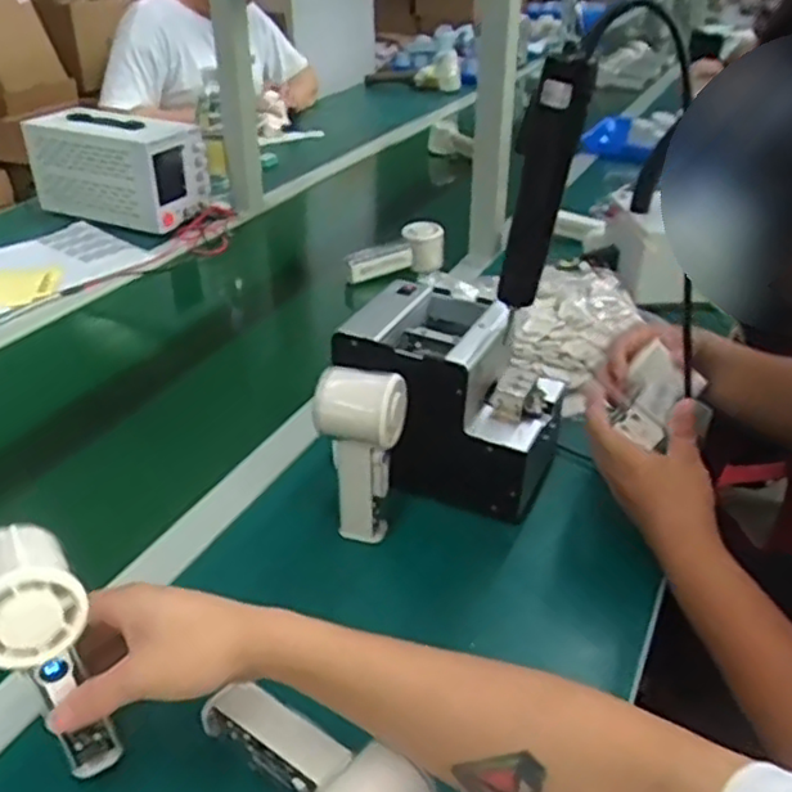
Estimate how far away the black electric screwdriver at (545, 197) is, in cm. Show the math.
Edge pixels: (572, 56), (508, 306)
Real size across the view: about 19.8 cm
Size in pixels = sqrt((572 - 508)^2 + (306 - 56)^2) = 258 px
Focal length: about 790 px
Distance = focal length * real size / size in pixels = 790 * 19.8 / 258 = 60.6 cm
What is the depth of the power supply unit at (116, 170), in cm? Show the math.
Edge pixels: (26, 152), (209, 183)
Real size across the view: about 30.5 cm
Size in pixels = sqrt((209 - 26)^2 + (183 - 152)^2) = 186 px
Distance = focal length * real size / size in pixels = 790 * 30.5 / 186 = 129.5 cm
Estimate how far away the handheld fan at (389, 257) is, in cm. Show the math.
Edge pixels: (347, 259), (444, 244)
Real size across the view: about 13.8 cm
Size in pixels = sqrt((444 - 347)^2 + (259 - 244)^2) = 98 px
Distance = focal length * real size / size in pixels = 790 * 13.8 / 98 = 111.2 cm
